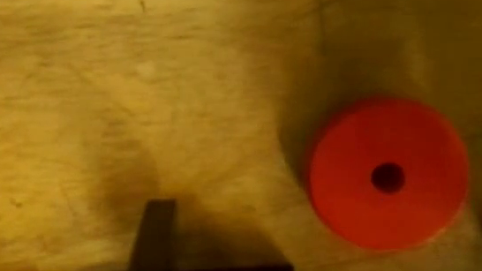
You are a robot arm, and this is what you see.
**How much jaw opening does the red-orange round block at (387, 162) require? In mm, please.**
36

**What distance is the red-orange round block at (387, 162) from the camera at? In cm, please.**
14.6

